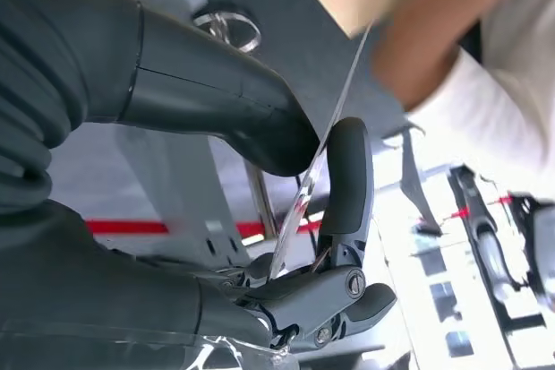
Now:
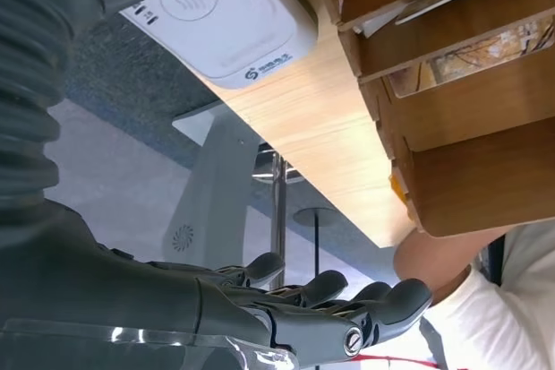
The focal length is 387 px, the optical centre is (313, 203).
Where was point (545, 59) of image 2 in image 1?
out of view
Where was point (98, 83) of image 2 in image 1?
out of view
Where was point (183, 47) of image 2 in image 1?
out of view
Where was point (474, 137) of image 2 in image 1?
out of view
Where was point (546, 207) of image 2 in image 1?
out of view
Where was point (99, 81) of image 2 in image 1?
out of view
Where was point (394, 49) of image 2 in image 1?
out of view
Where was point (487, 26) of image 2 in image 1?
out of view
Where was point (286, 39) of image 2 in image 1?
out of view
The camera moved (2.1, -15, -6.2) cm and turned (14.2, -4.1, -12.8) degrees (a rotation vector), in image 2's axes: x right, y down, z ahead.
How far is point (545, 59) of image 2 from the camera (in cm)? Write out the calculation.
Match in image 1: out of view, so can't triangulate
Estimated depth: about 21.1 cm
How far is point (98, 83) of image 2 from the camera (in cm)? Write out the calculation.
Match in image 1: out of view, so can't triangulate
Estimated depth: about 146.2 cm
